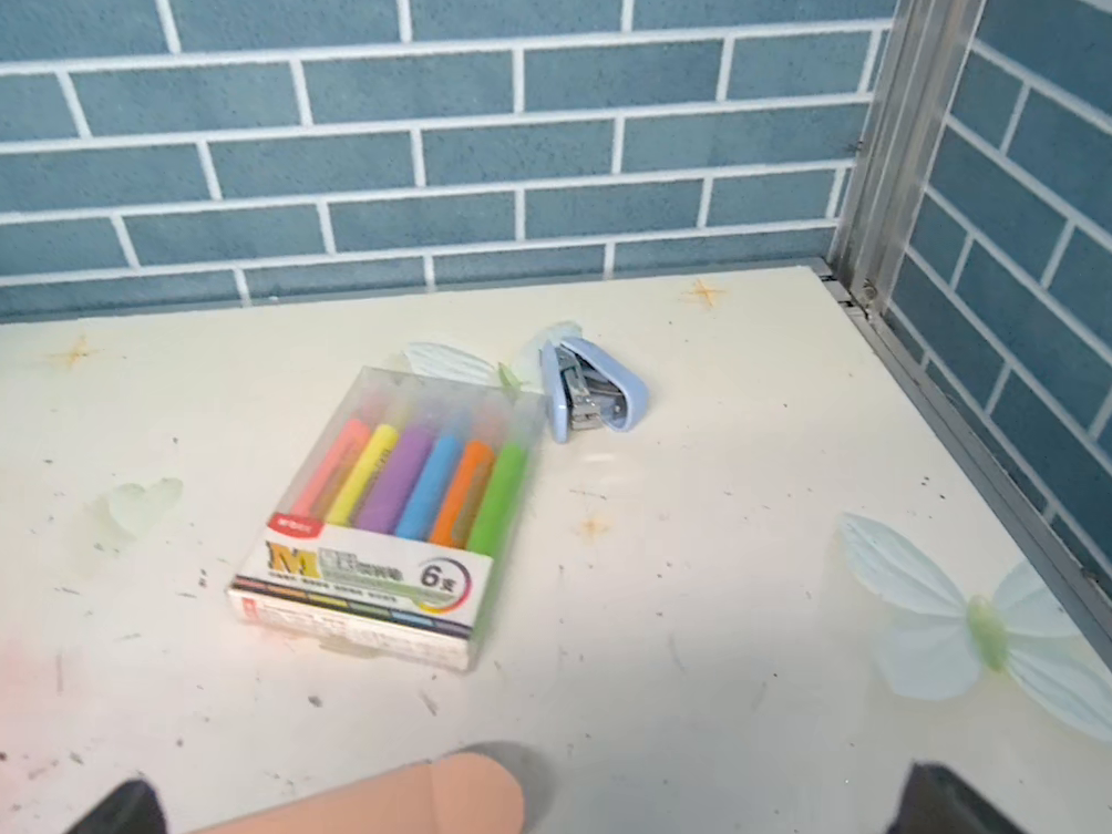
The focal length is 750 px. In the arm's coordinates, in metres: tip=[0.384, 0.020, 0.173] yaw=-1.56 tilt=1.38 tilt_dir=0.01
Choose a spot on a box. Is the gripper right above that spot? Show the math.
Box: pixel (373, 562)
Spot straight below the gripper: below the image
Error right in the image: about -0.059 m
Error up in the image: about 0.156 m
Image right, in the arm's axes = (cos(yaw), sin(yaw)) = (cos(-1.56), sin(-1.56)) = (0.011, -1.000)
Image up, in the arm's axes = (-sin(yaw), cos(yaw)) = (1.000, 0.011)
Move = error right * image right + error up * image up = -0.059 * (0.011, -1.000) + 0.156 * (1.000, 0.011) = (0.155, 0.061) m
Target = tip + move = (0.384, 0.020) + (0.155, 0.061) = (0.539, 0.081) m
Length of the move = sqrt(0.155^2 + 0.061^2) = 0.167 m
Lined up (within 0.02 m)? 0.167 >= 0.02, so no
